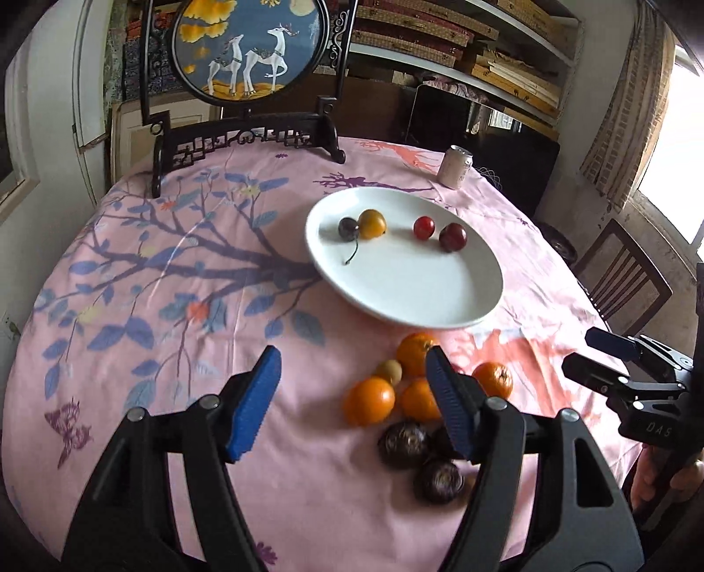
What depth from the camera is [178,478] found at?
126mm

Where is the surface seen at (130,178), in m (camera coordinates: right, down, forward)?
(-0.435, -0.197, 0.368)

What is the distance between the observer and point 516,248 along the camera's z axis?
42.9cm

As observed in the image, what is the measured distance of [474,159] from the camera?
3.895ft

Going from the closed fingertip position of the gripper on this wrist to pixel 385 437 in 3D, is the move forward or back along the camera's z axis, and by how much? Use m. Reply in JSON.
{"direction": "forward", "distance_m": 0.045}

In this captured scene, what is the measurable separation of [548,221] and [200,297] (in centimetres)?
181.9

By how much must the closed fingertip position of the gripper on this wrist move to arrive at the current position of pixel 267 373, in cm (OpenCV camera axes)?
(-3.5, 0.5, -2.6)

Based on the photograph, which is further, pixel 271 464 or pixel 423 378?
pixel 423 378

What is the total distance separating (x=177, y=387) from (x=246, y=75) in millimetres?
499

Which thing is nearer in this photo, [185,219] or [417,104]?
[185,219]

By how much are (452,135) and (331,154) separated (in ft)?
2.873

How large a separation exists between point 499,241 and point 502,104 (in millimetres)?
1271

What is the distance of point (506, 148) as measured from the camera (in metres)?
1.144

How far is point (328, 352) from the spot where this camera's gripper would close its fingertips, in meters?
0.111

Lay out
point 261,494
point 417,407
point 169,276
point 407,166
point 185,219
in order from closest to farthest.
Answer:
point 261,494
point 417,407
point 169,276
point 185,219
point 407,166

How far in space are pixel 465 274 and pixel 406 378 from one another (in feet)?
0.599

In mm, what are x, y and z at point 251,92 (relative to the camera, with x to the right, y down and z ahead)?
(-189, -348, 391)

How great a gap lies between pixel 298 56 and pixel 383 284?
46.7 centimetres

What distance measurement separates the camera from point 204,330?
0.221 meters

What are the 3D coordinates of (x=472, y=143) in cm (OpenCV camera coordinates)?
(60.2, -67.7, 113.4)

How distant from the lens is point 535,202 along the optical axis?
53.06 inches

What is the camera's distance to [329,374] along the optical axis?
220 mm

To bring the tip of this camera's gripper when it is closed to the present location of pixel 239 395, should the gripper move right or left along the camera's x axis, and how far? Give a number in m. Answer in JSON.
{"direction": "left", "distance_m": 0.038}

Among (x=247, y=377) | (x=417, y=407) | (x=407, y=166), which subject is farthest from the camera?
(x=407, y=166)

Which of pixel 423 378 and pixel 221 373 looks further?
pixel 423 378

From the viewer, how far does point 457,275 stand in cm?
33.6

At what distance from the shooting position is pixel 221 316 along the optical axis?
236 millimetres
